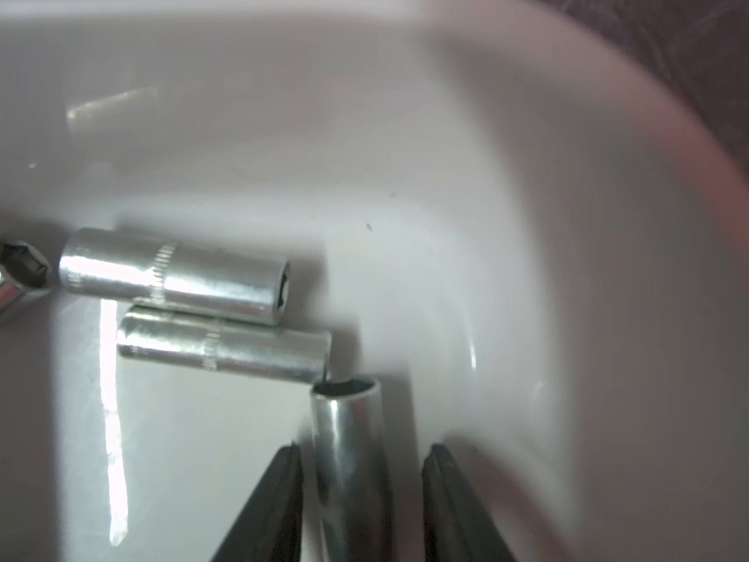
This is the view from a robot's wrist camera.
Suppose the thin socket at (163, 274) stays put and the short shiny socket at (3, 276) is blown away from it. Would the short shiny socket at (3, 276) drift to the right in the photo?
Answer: No
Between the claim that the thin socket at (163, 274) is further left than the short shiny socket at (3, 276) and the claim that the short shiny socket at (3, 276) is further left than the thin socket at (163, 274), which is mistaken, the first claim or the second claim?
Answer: The first claim
